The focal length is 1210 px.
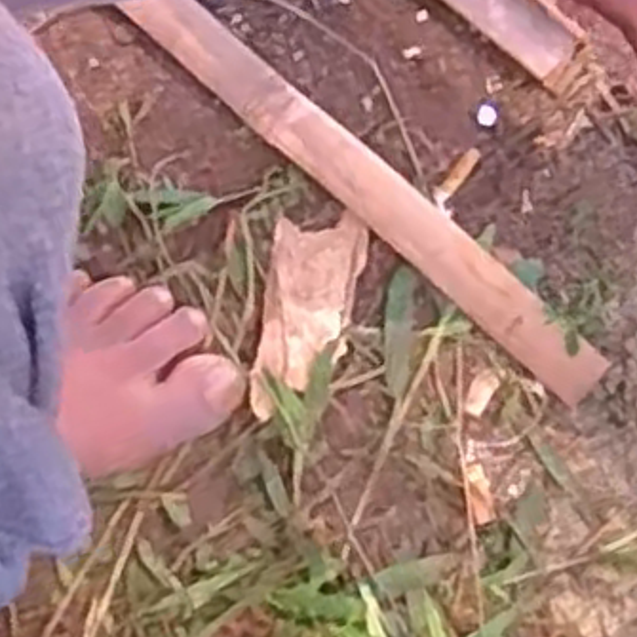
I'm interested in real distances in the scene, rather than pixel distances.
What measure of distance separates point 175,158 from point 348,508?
19.8 cm

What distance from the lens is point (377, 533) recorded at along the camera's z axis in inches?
23.01

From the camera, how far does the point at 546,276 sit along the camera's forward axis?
1.977ft

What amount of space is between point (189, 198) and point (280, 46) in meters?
0.10

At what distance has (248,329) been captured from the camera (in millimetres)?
613

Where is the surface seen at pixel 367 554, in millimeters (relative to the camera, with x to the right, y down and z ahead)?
(24, 108, 582)

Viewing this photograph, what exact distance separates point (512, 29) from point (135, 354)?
0.25m

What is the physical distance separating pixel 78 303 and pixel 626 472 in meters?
0.28

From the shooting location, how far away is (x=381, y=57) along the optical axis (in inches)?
25.02

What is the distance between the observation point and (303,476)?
0.59 m

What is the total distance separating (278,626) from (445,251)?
7.49 inches

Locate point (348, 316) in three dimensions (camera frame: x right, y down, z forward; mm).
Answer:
(16, -1, 612)

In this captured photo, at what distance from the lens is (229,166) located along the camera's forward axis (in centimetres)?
62.7

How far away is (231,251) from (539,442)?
177 mm

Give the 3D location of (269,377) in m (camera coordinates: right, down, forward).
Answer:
(-0.023, 0.027, 0.584)

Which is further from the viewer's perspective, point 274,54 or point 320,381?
point 274,54

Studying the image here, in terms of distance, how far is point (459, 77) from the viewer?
627mm

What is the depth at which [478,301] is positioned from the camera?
0.59 meters

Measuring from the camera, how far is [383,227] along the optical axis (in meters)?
0.60
